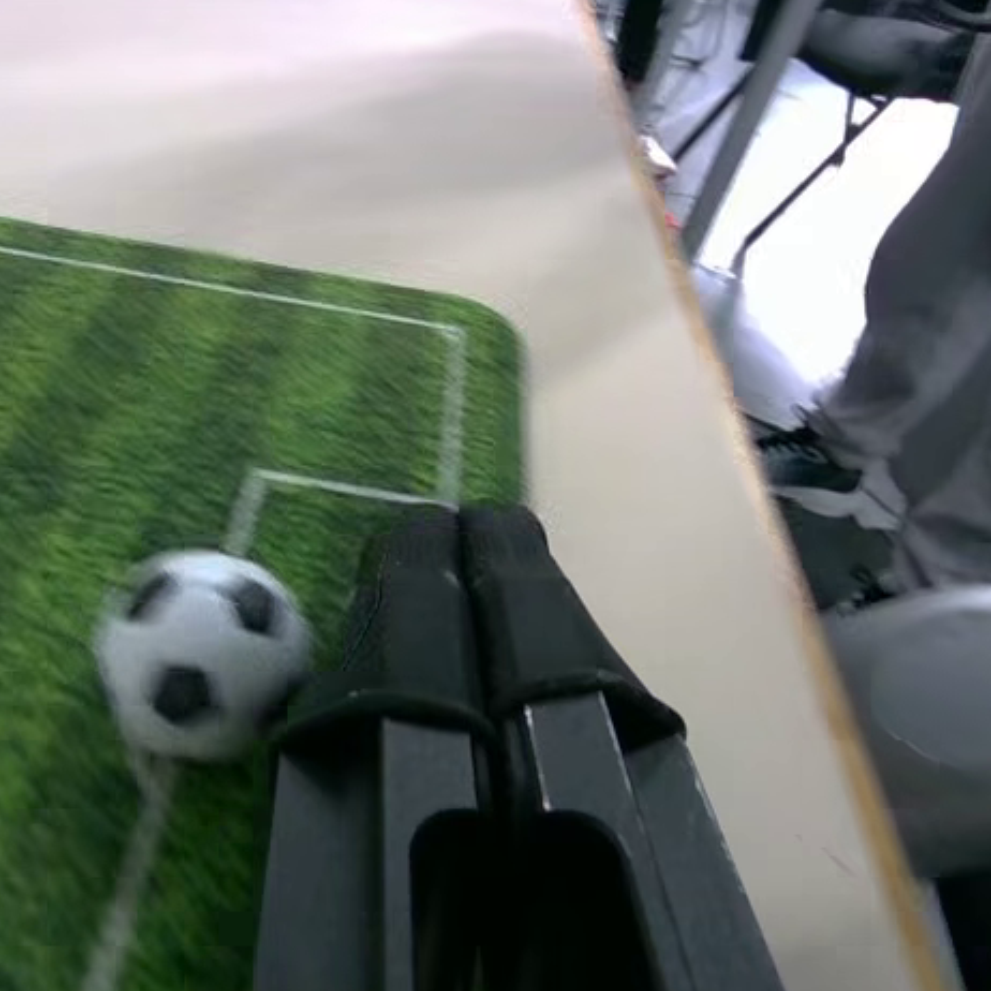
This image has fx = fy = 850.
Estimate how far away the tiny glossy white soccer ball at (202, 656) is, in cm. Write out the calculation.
True size ~ 2.4 cm
Opposite edges: (97, 656), (309, 656)
Size in pixels = 309 - 97 = 212 px
Depth = focal length * true size / size in pixels = 850 * 2.4 / 212 = 9.6 cm
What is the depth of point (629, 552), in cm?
12.9
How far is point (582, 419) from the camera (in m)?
0.15
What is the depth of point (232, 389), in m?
0.15
